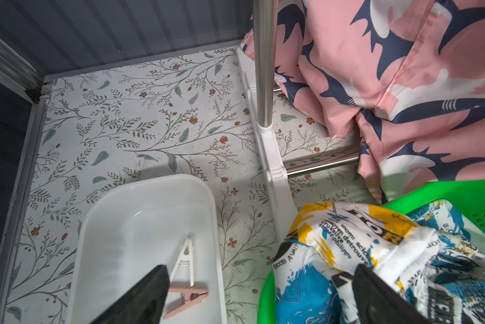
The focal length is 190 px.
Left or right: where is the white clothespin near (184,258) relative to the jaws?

Left

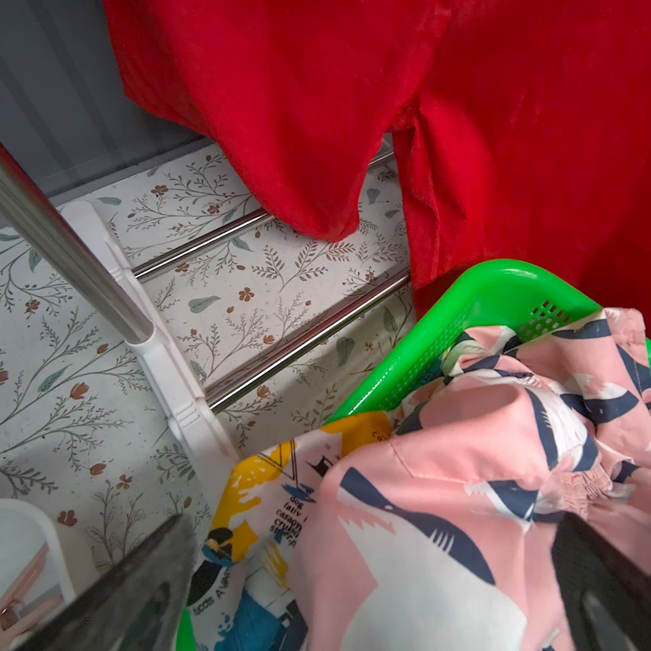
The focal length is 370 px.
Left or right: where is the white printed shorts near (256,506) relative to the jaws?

Left

